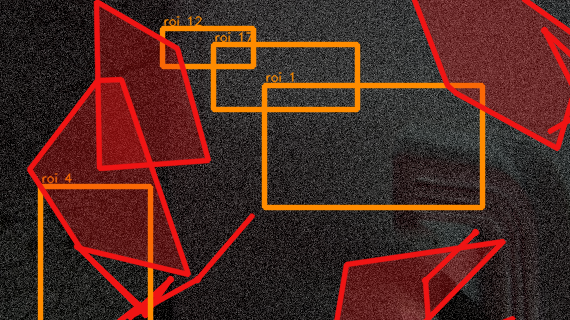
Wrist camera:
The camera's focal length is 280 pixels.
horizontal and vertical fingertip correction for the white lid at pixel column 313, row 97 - 0.000 metres to the right, 0.060 metres up.
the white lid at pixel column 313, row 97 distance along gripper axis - 0.008 metres.
